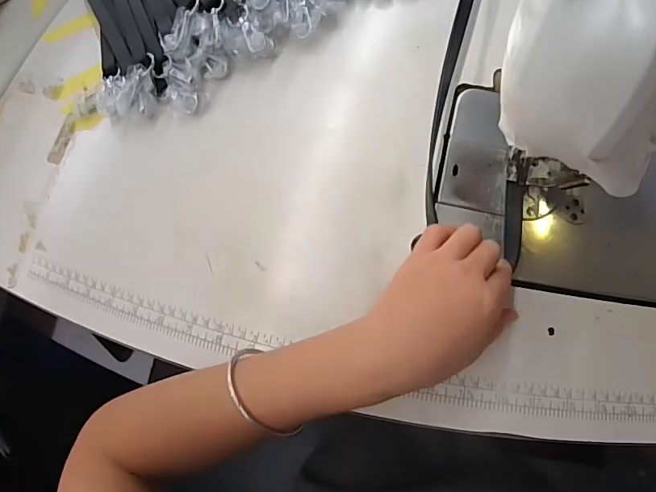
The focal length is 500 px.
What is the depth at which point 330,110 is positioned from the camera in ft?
1.380

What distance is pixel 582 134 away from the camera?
0.695 ft

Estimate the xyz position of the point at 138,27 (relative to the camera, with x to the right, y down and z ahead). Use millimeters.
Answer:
(-207, -203, 443)

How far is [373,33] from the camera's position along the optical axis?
0.457 meters

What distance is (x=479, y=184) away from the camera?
15.11 inches

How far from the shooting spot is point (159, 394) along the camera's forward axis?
0.280 m

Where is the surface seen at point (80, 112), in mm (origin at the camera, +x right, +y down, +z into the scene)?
(-252, -115, 431)

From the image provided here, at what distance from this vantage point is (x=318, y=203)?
1.261ft

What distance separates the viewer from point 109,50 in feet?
1.461

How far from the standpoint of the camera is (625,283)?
0.340m

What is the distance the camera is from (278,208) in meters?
0.384

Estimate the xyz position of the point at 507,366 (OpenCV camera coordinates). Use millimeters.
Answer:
(123, 88, 329)
